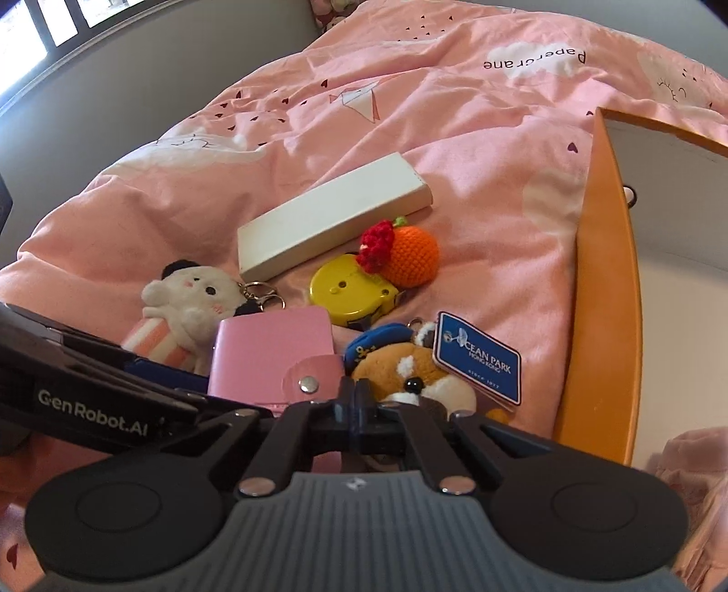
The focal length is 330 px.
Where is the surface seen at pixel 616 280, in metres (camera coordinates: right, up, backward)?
(0.108, 0.011, -0.112)

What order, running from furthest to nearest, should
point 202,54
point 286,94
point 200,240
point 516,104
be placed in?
point 202,54 → point 286,94 → point 516,104 → point 200,240

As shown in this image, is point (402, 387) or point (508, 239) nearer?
point (402, 387)

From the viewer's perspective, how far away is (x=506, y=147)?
247 millimetres

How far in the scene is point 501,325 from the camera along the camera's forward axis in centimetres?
19.9

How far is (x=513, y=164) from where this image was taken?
24.0 cm

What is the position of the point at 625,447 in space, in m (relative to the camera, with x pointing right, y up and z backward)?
(0.072, -0.038, -0.065)

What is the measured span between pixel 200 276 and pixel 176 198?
0.344 feet

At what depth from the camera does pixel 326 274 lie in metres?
0.24

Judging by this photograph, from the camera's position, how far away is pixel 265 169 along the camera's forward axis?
1.048 ft

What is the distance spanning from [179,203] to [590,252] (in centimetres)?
32.3

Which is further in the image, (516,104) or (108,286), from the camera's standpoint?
(516,104)

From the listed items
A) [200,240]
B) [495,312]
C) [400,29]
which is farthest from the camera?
[400,29]

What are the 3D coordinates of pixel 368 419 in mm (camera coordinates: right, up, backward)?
(3, -33, -97)

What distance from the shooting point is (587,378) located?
0.13 metres

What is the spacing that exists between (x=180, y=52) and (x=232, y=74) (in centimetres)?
30.3

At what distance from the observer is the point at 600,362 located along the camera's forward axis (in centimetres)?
11.5

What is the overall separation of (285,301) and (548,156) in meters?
0.25

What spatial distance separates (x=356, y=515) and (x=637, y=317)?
100 millimetres

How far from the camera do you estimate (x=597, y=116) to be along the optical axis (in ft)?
0.48

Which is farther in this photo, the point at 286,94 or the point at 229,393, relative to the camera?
the point at 286,94

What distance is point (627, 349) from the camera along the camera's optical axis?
0.281 feet

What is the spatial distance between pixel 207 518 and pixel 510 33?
2.200ft
